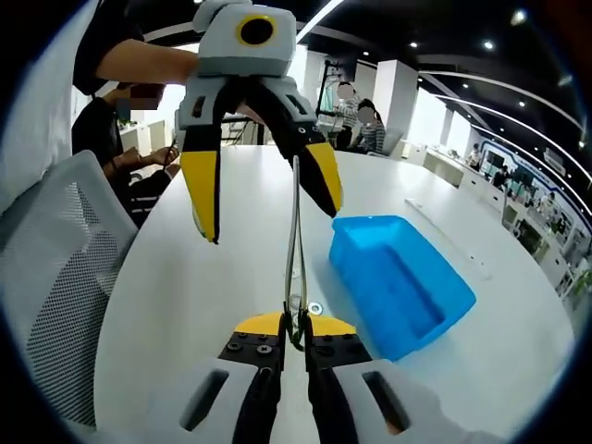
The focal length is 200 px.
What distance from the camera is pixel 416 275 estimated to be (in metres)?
0.222

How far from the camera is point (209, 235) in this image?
9.5 centimetres

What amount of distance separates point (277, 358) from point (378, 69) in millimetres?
5073

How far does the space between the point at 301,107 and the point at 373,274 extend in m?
0.150

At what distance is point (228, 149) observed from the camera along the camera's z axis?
0.640 meters

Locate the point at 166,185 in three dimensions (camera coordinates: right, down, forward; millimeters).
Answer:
(-553, -173, 687)

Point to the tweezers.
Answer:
(294,232)

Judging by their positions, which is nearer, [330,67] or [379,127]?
[330,67]

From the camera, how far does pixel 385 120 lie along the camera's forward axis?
338.4 centimetres

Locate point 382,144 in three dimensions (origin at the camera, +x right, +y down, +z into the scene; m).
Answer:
(0.978, -0.934, 1.955)

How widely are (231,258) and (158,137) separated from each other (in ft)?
13.838

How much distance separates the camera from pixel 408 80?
2.809 metres

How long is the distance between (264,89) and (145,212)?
74.6cm

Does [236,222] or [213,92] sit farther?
[236,222]

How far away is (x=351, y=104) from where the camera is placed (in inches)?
80.81

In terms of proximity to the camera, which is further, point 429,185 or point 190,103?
point 429,185

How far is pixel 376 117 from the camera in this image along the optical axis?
1.866m

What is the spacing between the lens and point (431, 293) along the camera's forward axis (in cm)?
19.5
